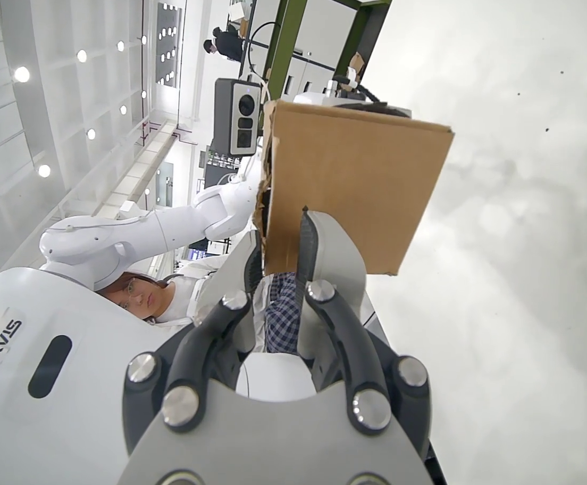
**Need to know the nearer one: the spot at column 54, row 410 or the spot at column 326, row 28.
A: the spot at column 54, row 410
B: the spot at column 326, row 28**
A

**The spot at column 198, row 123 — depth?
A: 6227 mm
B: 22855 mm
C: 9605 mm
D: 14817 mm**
A

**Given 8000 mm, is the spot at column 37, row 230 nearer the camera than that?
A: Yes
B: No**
A

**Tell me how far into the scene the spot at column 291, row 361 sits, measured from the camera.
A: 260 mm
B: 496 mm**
B

